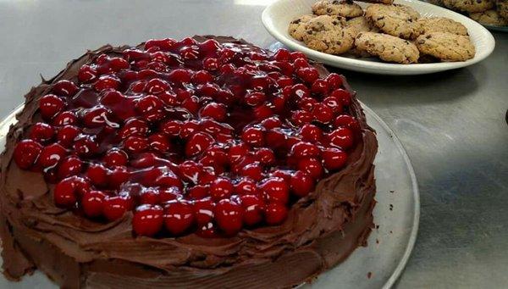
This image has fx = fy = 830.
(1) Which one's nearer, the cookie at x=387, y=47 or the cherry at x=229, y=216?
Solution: cherry
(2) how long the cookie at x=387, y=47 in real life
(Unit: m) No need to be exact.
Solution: 0.06
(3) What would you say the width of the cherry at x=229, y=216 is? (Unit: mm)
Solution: 17
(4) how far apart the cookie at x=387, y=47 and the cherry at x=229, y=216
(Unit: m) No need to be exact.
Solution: 0.33
